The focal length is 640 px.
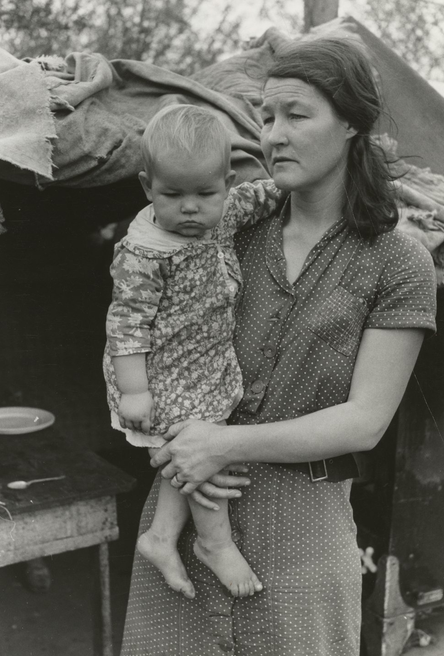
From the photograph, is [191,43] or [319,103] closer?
[319,103]

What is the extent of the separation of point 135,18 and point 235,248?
3680 mm

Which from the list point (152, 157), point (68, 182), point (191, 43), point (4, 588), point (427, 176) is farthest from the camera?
point (191, 43)

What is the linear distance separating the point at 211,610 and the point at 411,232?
1420 millimetres

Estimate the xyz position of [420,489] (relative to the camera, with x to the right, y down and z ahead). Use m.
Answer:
(0.91, 0.74, 2.96)

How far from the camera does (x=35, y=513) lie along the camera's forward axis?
260cm

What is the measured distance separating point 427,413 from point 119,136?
182 centimetres

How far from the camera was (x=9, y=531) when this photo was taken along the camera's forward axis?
8.26 feet

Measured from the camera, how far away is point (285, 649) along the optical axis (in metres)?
1.61

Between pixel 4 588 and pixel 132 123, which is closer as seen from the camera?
pixel 132 123

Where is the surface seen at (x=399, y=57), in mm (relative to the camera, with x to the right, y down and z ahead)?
(875, -1330, 3179)

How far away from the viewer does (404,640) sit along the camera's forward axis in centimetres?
303

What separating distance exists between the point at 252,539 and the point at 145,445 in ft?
1.20

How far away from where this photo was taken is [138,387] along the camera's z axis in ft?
5.23

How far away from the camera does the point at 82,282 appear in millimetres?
3848

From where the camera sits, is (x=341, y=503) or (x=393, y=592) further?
(x=393, y=592)

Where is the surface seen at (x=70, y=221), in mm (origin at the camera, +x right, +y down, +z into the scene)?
(-776, -545, 3302)

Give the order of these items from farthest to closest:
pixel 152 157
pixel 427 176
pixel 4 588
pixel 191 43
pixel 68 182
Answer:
pixel 191 43 → pixel 4 588 → pixel 427 176 → pixel 68 182 → pixel 152 157

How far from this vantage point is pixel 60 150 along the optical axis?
6.18 feet

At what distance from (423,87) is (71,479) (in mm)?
2519

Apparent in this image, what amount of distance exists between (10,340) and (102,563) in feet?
5.13

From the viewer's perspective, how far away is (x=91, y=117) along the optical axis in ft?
6.54

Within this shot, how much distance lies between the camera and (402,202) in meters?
2.44
